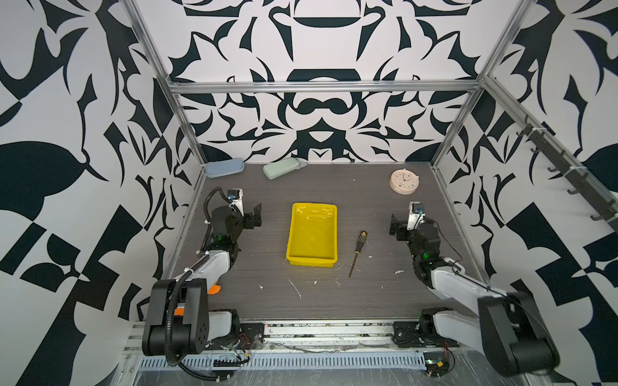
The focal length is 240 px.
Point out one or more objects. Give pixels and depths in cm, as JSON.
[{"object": "pink round clock", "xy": [405, 181], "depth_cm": 112.9}]
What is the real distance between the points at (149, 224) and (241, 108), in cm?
57.2
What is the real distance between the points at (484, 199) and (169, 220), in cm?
122.7
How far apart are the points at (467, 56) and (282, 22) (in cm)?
67.6
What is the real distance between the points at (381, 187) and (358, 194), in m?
0.12
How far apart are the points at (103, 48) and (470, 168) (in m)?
1.33
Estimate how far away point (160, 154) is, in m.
0.93
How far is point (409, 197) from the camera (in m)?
1.12
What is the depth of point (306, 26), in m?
0.81
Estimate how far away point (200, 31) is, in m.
0.82
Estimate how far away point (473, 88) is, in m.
0.96
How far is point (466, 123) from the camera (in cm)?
105.2
